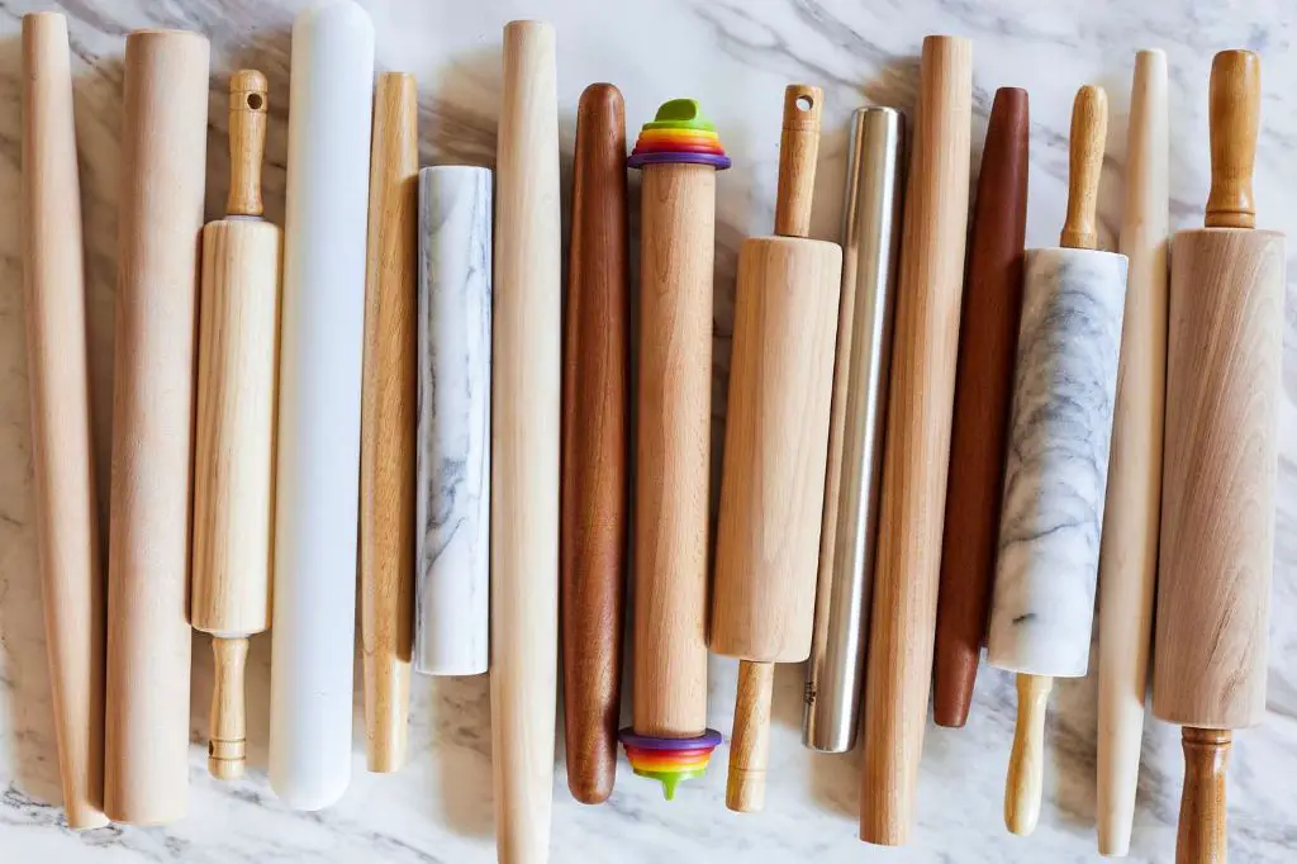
What's the 3D distance the rolling pin with handles at (774, 447) to the rainbow silicone ring at (669, 756)?

Approximately 20.0cm.

how far away is the rolling pin at (65, 414) from the camera in this shot

Approximately 109.2cm.

Find the depth of the dark brown rolling pin at (595, 447).

Approximately 108.9cm.

What's the depth to point (695, 560)?

Approximately 109.0cm.

Let me know whether the rainbow silicone ring at (669, 756) is farther from the camera than 56cm.

Yes.

how far away is the white marble rolling pin at (1055, 460) from the camera in this shot

Approximately 106.7cm.

Find the distance between the white marble rolling pin at (1055, 460) and the rolling pin at (65, 414).

Approximately 60.7cm.

How far back from the lens is the rolling pin with handles at (774, 447)?

Approximately 106.6cm.

